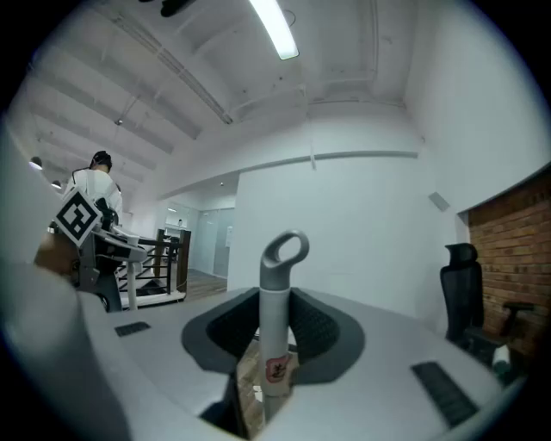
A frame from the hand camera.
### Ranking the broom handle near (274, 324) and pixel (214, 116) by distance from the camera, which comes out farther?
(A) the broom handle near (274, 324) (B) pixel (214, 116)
(B)

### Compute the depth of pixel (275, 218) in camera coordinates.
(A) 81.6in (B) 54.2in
(B)

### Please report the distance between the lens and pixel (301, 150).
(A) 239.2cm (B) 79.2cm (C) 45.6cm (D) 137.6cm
(D)

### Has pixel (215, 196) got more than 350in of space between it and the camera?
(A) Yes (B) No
(B)

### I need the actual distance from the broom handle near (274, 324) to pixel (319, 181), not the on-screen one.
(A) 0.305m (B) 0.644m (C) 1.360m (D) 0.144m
(C)

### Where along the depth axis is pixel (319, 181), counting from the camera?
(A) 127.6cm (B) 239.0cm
(A)

